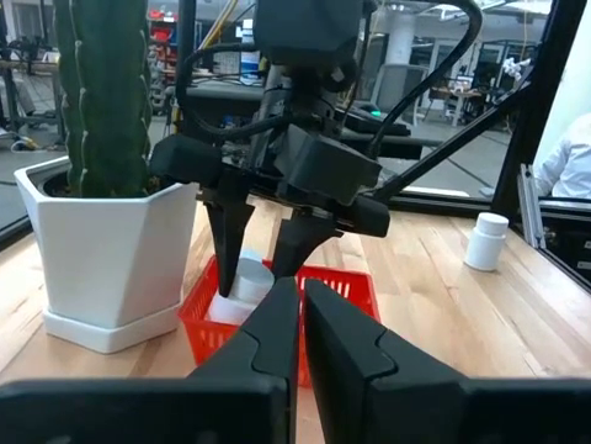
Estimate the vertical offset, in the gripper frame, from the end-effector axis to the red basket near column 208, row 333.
down: 13.6 centimetres

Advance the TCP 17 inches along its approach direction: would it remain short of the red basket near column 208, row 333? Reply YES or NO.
NO

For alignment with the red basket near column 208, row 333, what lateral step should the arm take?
left: 5.7 centimetres

